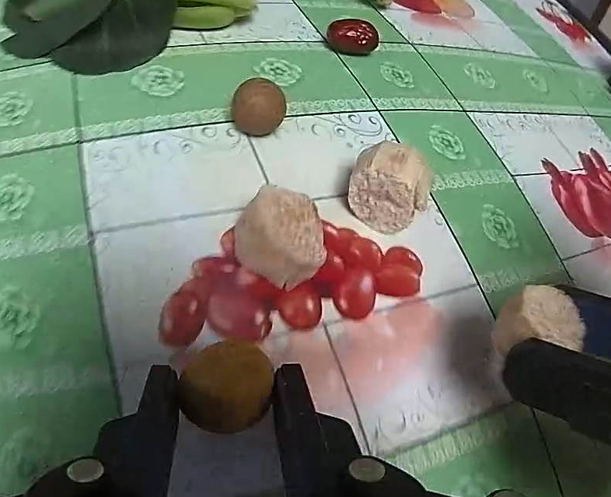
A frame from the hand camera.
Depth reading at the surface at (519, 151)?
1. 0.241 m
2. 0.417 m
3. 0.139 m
1. 0.241 m
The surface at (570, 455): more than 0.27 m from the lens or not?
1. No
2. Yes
1. No
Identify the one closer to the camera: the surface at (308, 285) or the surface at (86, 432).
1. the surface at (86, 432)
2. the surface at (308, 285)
1. the surface at (86, 432)
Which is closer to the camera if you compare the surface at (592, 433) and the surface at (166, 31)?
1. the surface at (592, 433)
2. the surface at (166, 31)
1. the surface at (592, 433)
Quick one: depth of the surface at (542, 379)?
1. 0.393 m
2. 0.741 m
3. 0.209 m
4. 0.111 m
4. 0.111 m
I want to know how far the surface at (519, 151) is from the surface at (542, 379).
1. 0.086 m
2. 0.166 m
2. 0.166 m
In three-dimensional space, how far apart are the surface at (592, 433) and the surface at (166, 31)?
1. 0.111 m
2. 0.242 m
2. 0.242 m
